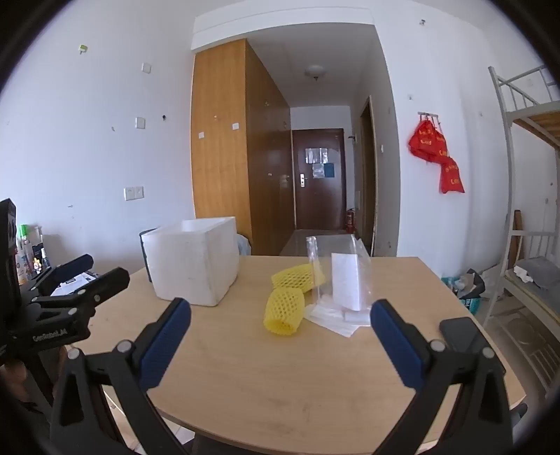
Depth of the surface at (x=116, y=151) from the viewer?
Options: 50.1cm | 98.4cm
98.4cm
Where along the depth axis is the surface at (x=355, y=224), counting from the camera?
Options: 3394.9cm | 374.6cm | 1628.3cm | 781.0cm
374.6cm
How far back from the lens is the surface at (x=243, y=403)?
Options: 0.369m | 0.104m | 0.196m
0.196m
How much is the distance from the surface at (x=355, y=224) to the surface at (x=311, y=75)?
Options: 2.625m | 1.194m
2.625m
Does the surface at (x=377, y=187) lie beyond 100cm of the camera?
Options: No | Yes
Yes
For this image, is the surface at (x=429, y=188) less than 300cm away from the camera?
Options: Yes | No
Yes
